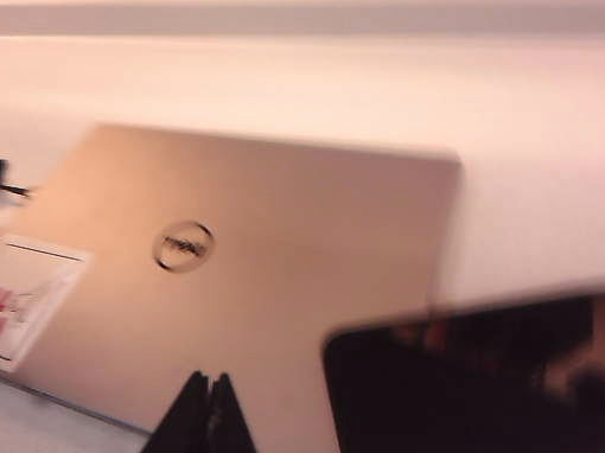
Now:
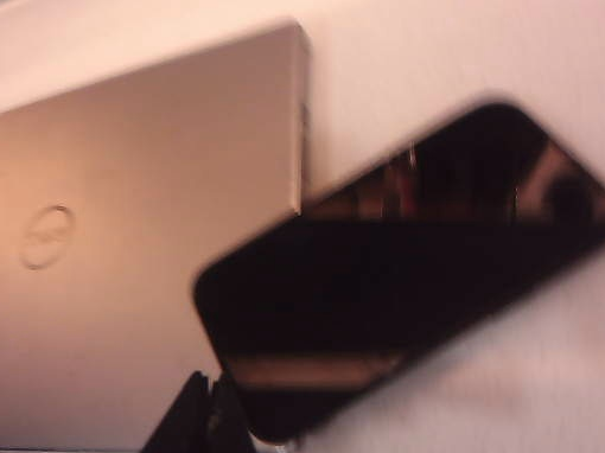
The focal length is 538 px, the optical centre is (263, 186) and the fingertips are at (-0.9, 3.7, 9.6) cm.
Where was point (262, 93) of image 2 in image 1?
[417, 207]
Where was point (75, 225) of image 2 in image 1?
[213, 248]
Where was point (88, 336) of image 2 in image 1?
[201, 344]
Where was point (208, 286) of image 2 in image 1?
[337, 350]
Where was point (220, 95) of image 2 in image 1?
[376, 194]
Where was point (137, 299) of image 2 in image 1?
[255, 332]
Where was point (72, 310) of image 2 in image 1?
[192, 317]
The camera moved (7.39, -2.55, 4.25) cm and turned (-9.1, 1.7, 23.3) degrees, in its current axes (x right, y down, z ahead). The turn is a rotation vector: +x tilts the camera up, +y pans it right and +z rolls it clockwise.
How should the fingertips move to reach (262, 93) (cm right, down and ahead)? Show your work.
In image 1: (417, 207)
Lens distortion: small
Corrected for the turn = (417, 207) rotated by (9.1, -1.7, -23.3) degrees = (381, 64)
Shift in x = 381 − 262 = 119 px
Pixels from centre = 381 − 263 = 118 px
Depth = (focal length × move right − pixels from centre × move ahead) ÷ shift = (538 × 7.39 − 118 × 4.25) ÷ 119 = (3975.82 − 501.5) ÷ 119 = 3474.32 ÷ 119 = 29.2 cm
Right of the camera = (x − centre x) × depth ÷ focal length = (262 − 263) × 29.2 ÷ 538 = -0.1 cm
Down from the camera = (y − centre y) × depth ÷ focal length = (93 − 186) × 29.2 ÷ 538 = -5.0 cm
From the fingertips = (right, down, depth) − fingertips = (-0.1, -5.0, 29.2) − (-0.9, 3.7, 9.6) = (0.8, -8.7, 19.6) cm
Between the fingers? no
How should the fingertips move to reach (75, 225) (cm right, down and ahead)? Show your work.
In image 1: (213, 248)
Lens distortion: small
Corrected for the turn = (213, 248) rotated by (9.1, -1.7, -23.3) degrees = (209, 182)
Shift in x = 209 − 75 = 134 px
Pixels from centre = 209 − 263 = -54 px
Depth = (focal length × move right − pixels from centre × move ahead) ÷ shift = (538 × 7.39 − (-54) × 4.25) ÷ 134 = (3975.82 − (-229.5)) ÷ 134 = 4205.32 ÷ 134 = 31.4 cm
Right of the camera = (x − centre x) × depth ÷ focal length = (75 − 263) × 31.4 ÷ 538 = -11.0 cm
Down from the camera = (y − centre y) × depth ÷ focal length = (225 − 186) × 31.4 ÷ 538 = 2.3 cm
From the fingertips = (right, down, depth) − fingertips = (-11.0, 2.3, 31.4) − (-0.9, 3.7, 9.6) = (-10.1, -1.4, 21.8) cm
Between the fingers? no
